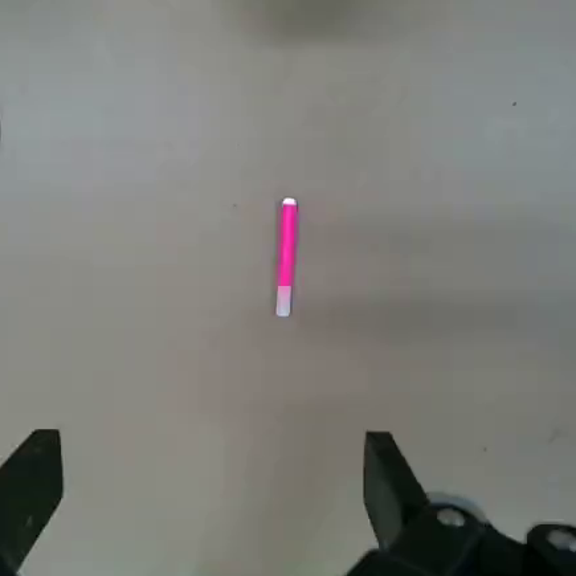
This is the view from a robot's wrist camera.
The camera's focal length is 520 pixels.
Relative to the gripper, where exactly is the pink pen seen at [289, 205]: left/right, above/below, ahead/behind in cm? Move 5.2 centimetres to the right, 7.1 centimetres up and 42.4 centimetres forward.
